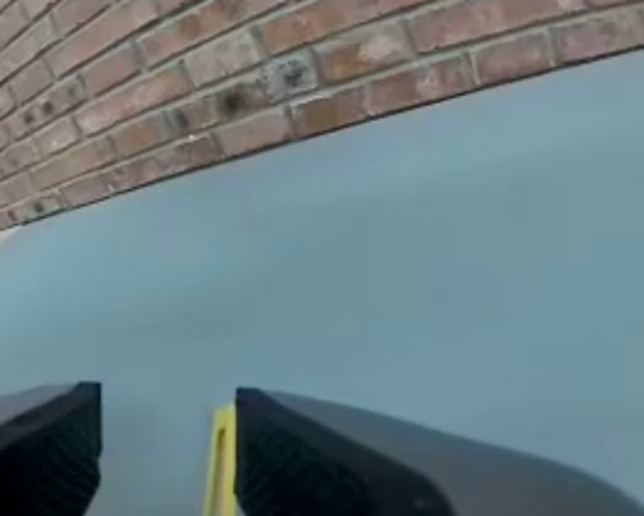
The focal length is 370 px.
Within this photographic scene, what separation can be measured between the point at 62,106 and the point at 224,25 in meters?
0.329

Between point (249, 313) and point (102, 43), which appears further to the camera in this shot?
point (102, 43)

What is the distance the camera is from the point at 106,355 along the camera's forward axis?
0.819 feet

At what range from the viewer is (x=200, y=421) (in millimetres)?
195

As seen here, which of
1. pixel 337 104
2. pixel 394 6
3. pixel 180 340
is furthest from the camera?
pixel 337 104

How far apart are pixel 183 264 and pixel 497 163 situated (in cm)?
29.3

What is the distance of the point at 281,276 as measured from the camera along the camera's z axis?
0.286 metres

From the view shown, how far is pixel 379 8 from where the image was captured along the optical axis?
426 mm

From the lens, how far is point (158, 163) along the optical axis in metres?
0.554

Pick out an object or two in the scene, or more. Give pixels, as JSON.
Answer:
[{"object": "pale blue table", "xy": [546, 254]}]

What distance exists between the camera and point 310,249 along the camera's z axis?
0.993 feet

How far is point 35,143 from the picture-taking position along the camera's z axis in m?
0.544

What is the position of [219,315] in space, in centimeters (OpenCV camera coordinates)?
(-7.0, 4.3, 26.4)

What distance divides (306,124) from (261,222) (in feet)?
0.703

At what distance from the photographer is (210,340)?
0.245 m

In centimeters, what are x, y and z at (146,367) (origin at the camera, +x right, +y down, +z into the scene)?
(-11.4, 7.9, 23.4)

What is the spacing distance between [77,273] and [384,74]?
0.460 meters

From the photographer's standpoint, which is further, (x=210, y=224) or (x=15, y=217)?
(x=15, y=217)
